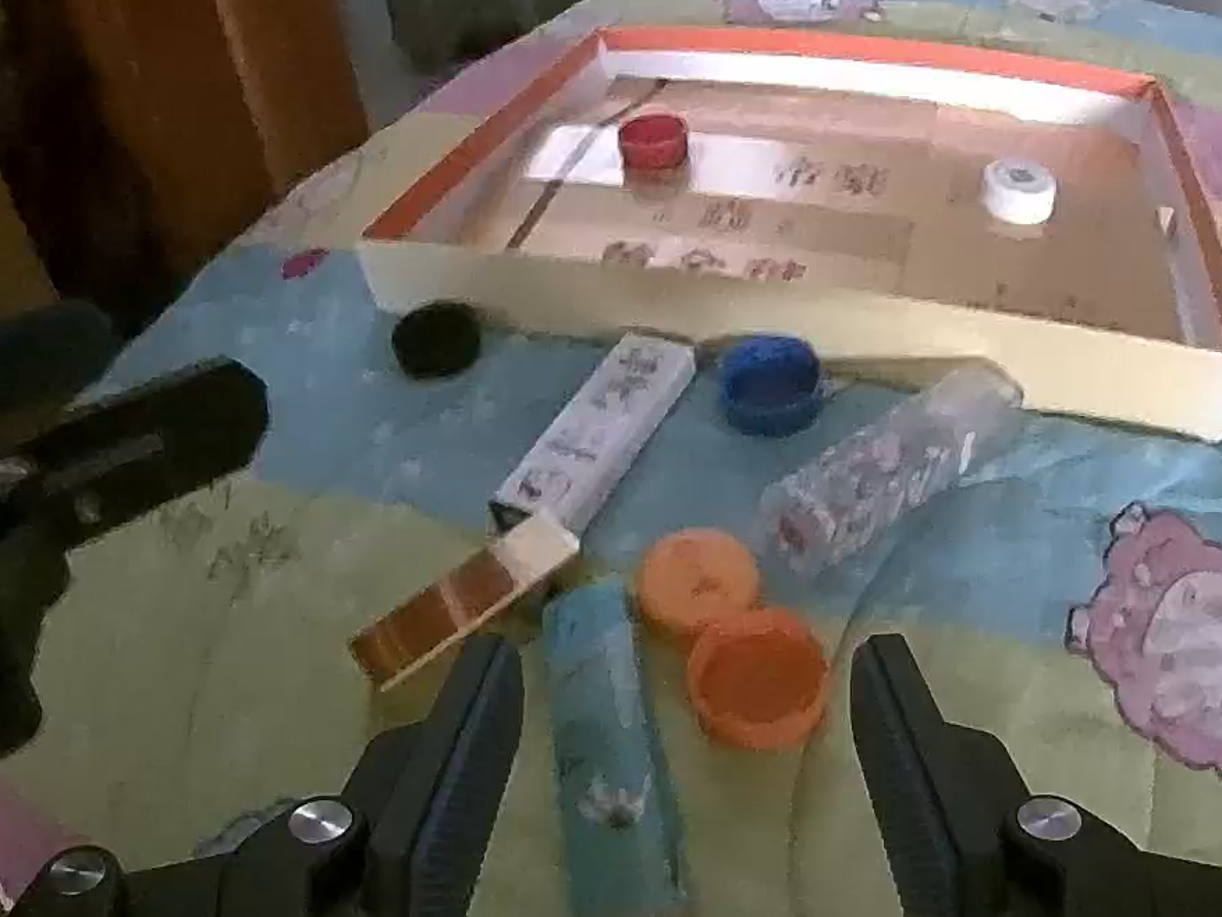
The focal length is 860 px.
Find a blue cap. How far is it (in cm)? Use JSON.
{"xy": [773, 380], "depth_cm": 25.3}
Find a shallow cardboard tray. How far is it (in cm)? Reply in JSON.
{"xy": [849, 313], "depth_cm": 24.3}
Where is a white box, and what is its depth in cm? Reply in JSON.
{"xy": [594, 429], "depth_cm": 24.1}
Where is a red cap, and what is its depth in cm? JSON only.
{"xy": [654, 144], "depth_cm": 34.6}
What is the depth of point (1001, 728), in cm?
17.5
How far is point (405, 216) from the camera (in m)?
0.311
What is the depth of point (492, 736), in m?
0.101
